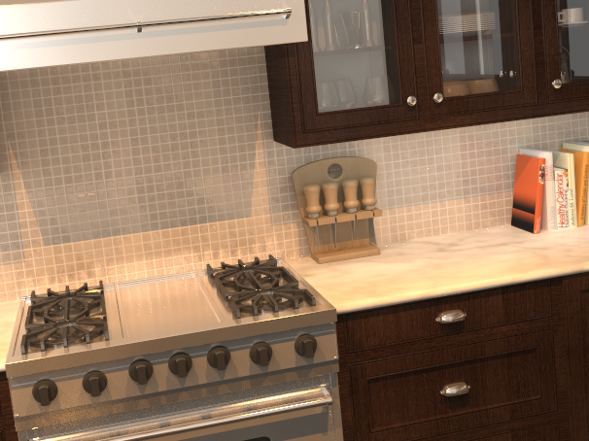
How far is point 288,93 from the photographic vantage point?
8.88ft

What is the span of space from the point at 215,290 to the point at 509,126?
1297 mm

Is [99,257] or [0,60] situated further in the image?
[99,257]

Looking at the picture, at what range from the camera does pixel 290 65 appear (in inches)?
106

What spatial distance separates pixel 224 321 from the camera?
2443 millimetres

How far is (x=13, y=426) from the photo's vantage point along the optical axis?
2.36 m

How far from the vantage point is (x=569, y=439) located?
9.21 ft

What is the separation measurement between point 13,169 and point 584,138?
6.94 feet

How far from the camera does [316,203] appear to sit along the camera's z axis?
2.97 metres

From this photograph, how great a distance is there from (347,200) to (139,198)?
0.72m

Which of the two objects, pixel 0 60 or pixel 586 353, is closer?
pixel 0 60

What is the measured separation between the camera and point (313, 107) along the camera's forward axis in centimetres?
273

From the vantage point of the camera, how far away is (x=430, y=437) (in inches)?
106

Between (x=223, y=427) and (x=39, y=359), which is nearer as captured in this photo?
(x=39, y=359)

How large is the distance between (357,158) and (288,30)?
78 cm

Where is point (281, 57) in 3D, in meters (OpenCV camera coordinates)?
(-0.04, -0.52, 2.73)

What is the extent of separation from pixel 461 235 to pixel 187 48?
4.52 ft

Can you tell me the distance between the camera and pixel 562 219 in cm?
314

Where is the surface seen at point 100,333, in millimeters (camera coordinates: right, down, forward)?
(-548, 318, 2439)

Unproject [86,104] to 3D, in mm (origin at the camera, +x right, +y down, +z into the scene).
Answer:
(-698, -389, 2841)

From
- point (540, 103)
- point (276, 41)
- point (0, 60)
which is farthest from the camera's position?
point (540, 103)

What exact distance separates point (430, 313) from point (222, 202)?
0.84 metres

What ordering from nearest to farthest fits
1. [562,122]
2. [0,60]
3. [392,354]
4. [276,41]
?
[0,60] < [276,41] < [392,354] < [562,122]
